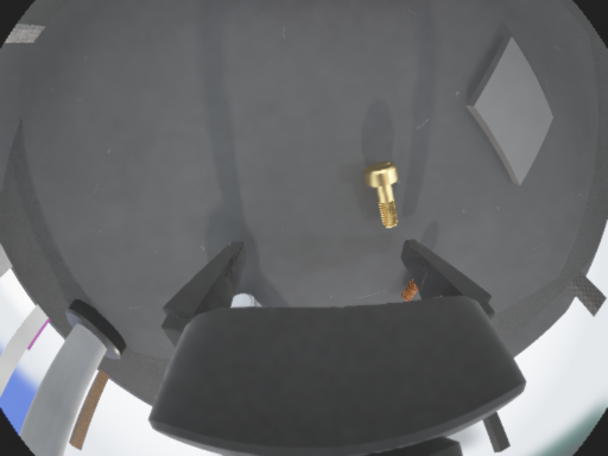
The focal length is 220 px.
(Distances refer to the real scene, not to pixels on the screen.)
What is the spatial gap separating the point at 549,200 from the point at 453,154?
0.142 metres

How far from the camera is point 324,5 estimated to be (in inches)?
2.40

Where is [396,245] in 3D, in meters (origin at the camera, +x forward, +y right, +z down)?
(0.118, 0.053, 0.010)

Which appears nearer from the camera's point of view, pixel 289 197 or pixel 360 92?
pixel 360 92

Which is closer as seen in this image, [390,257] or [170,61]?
[170,61]

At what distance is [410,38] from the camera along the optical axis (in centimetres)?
6.7

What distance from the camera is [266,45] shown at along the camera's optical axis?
7.0 centimetres

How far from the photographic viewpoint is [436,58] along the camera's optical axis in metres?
0.071

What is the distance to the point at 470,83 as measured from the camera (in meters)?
0.075

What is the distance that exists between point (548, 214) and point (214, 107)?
274 millimetres

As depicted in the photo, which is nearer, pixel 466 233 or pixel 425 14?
pixel 425 14

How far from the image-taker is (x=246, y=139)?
90 mm

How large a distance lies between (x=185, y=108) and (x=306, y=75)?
0.187 feet

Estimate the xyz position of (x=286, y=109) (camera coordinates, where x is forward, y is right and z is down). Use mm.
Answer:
(85, -7, -51)

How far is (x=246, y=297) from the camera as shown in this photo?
123 millimetres

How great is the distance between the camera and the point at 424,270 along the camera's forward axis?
0.274ft

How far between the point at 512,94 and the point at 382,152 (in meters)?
0.097

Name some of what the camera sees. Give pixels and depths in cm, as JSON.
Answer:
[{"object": "tile", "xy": [508, 112], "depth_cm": 7.3}, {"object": "bolt", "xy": [384, 190], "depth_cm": 9.1}]
